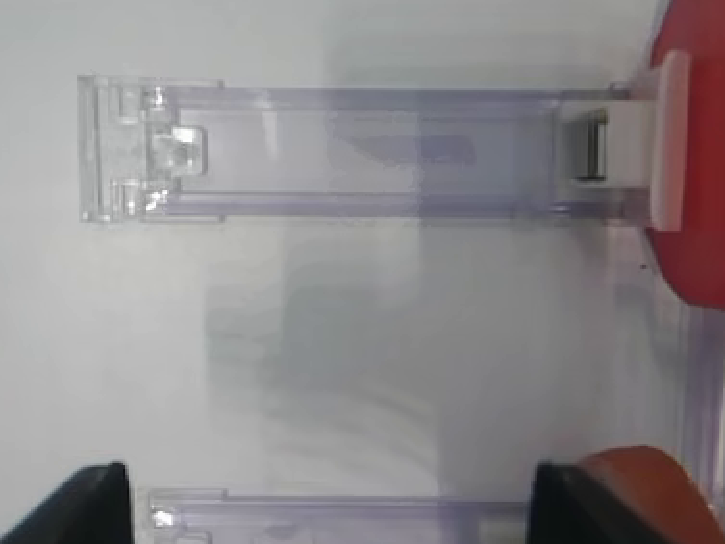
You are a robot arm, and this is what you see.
point (449, 473) depth from viewpoint ... 27 cm
distance camera to point (64, 66) ... 25 cm
point (293, 49) depth value ... 25 cm
